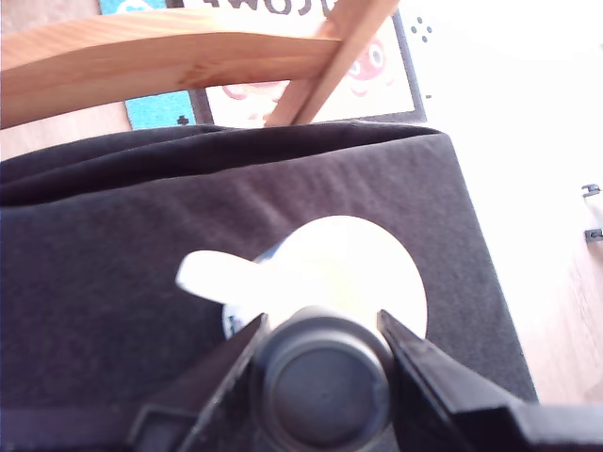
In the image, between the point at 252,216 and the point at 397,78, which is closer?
the point at 252,216

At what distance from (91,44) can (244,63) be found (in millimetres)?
102

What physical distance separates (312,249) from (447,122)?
44.46 inches

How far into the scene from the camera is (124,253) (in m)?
0.222

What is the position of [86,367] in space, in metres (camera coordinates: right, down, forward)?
(-0.105, 0.069, 0.206)

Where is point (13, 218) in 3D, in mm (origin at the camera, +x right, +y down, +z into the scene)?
(-139, -3, 205)

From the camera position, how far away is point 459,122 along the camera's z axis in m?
1.221

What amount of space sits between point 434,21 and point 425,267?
1.161m

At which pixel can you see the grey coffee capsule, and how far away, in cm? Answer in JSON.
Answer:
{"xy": [324, 385], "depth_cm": 9.2}

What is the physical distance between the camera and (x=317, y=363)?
0.092 meters

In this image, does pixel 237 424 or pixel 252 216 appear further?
pixel 252 216

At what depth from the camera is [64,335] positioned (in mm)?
204

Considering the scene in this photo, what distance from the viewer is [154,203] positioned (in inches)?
9.19

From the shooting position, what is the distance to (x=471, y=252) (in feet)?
1.064

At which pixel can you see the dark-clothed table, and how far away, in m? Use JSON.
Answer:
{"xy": [114, 245], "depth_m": 0.221}

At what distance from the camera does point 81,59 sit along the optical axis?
0.242 m

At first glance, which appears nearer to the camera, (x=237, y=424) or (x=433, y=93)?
(x=237, y=424)

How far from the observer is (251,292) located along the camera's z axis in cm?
18.1

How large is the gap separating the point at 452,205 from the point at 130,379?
24.9cm
